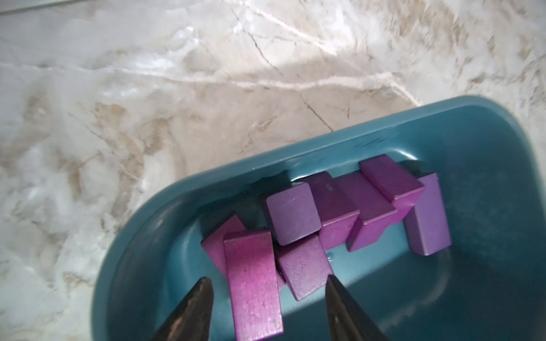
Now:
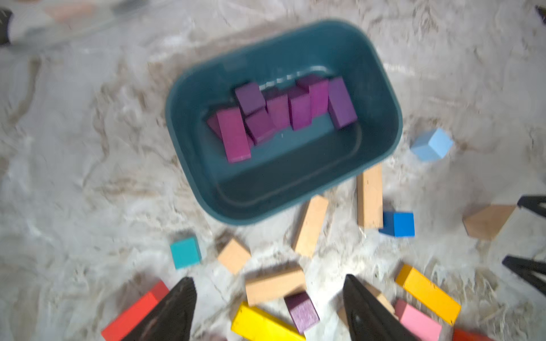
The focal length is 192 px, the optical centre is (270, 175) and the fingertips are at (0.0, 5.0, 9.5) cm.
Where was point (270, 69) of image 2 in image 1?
[325, 157]
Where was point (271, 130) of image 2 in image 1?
[323, 276]
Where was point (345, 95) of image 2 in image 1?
[438, 206]
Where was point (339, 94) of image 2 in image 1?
[432, 204]
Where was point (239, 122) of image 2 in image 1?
[268, 264]
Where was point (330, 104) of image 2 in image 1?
[414, 215]
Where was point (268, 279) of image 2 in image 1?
out of view
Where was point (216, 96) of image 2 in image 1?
[225, 190]
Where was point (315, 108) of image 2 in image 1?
[390, 222]
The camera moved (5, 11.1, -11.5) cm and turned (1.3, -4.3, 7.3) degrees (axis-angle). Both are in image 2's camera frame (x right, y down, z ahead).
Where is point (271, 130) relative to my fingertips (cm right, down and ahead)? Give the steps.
In image 1: (323, 276)
Lens distortion: small
Corrected for the turn = (323, 276) rotated by (-1.3, 4.3, -7.3) degrees = (353, 276)
Disparity in y = 276 - 130 = 146 px
Pixels from centre = 276 - 175 = 101 px
Depth = (focal length * move down - pixels from centre * move ahead) / disparity = (192 * 11.1 - 101 * (-11.5)) / 146 = (2131.2 - (-1161.5)) / 146 = 3292.7 / 146 = 22.6 cm
Right of the camera ~ 0.1 cm
Down from the camera ~ -4.9 cm
Offset = (right, down, depth) - fingertips = (0.1, -4.9, 22.6) - (0.0, 5.0, 9.5) = (0.1, -9.9, 13.1) cm
Would the fingertips close on that exact spot? no
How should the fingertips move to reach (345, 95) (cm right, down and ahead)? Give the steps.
In image 1: (438, 206)
Lens distortion: small
Corrected for the turn = (438, 206) rotated by (-1.3, 4.3, -7.3) degrees = (469, 189)
Disparity in x = 469 - 345 = 124 px
Pixels from centre = 469 - 270 = 199 px
Depth = (focal length * move right - pixels from centre * move ahead) / disparity = (192 * 5 - 199 * (-11.5)) / 124 = (960 - (-2288.5)) / 124 = 3248.5 / 124 = 26.2 cm
Right of the camera ~ 10.2 cm
Down from the camera ~ -10.2 cm
Offset = (right, down, depth) - fingertips = (10.2, -10.2, 26.2) - (0.0, 5.0, 9.5) = (10.2, -15.2, 16.7) cm
Would the fingertips close on that exact spot? no
